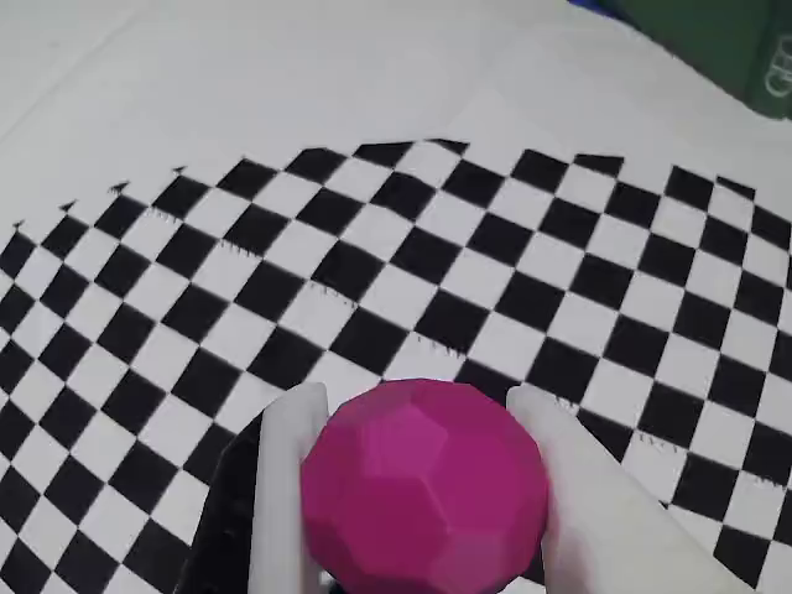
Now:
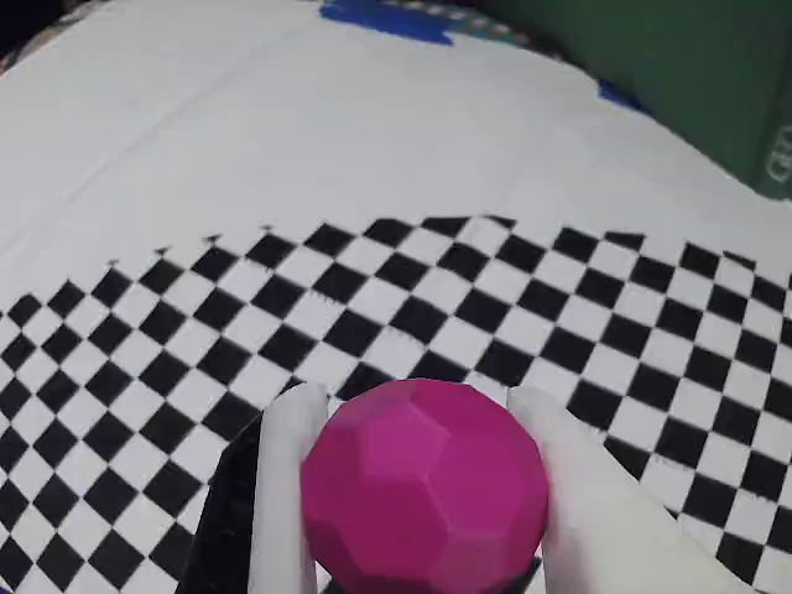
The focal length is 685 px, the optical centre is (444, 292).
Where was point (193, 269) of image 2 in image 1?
[101, 224]
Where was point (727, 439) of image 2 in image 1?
[726, 410]
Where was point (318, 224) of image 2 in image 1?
[236, 161]
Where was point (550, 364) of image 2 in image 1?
[508, 320]
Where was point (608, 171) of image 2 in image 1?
[577, 85]
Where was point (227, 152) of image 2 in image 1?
[145, 89]
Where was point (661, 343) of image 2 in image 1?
[645, 290]
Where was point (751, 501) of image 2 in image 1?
[755, 487]
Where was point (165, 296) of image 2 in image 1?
[71, 258]
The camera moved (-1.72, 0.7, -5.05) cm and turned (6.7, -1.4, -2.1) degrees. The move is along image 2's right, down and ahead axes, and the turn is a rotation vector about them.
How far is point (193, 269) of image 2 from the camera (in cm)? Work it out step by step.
Match in image 1: (101, 224)
Lens distortion: too large to triangulate
Depth ≈ 30.5 cm
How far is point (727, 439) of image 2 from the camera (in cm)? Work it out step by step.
Match in image 1: (726, 410)
Lens distortion: too large to triangulate
Depth ≈ 25.0 cm
